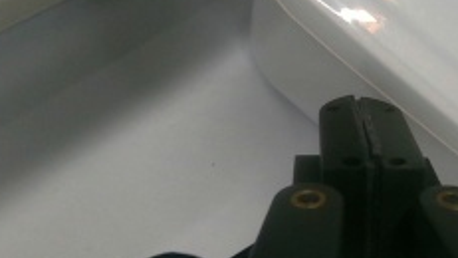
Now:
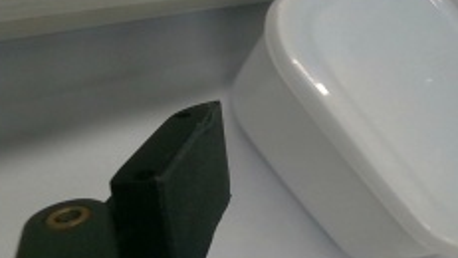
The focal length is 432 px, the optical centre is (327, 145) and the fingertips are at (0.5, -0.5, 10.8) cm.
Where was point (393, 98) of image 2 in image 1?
out of view
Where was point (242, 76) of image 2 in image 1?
[256, 20]
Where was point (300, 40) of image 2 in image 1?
out of view
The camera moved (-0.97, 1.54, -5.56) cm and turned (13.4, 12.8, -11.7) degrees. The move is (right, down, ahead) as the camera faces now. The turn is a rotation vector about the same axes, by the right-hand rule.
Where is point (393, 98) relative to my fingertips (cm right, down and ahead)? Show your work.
Same point in image 1: out of view, so can't triangulate
Depth by eye ≈ 16.7 cm
Right of the camera = (x - centre x) × depth / focal length = (393 - 327) × 16.7 / 432 = 2.6 cm
Down from the camera = (y - centre y) × depth / focal length = (98 - 145) × 16.7 / 432 = -1.8 cm
From the fingertips = (right, down, depth) - fingertips = (2.6, -1.8, 16.7) - (0.5, -0.5, 10.8) = (2.1, -1.3, 5.9) cm
Between the fingers? no
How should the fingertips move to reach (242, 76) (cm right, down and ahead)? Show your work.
Same point in image 1: (256, 20)
Lens distortion: small
Without the rotation = (256, 20) rotated by (-13.4, -12.8, 11.7) degrees = (175, 98)
Shift in x = 175 - 242 = -67 px
Pixels from centre = 175 - 327 = -152 px
Depth = (focal length × move right - pixels from centre × move ahead) / shift = (432 × (-0.97) - (-152) × (-5.56)) / (-67) = (-419.04 - 845.12) / (-67) = -1264.16 / (-67) = 18.9 cm
Right of the camera = (x - centre x) × depth / focal length = (242 - 327) × 18.9 / 432 = -3.7 cm
Down from the camera = (y - centre y) × depth / focal length = (76 - 145) × 18.9 / 432 = -3.0 cm
From the fingertips = (right, down, depth) - fingertips = (-3.7, -3.0, 18.9) - (0.5, -0.5, 10.8) = (-4.2, -2.5, 8.1) cm
Between the fingers? no
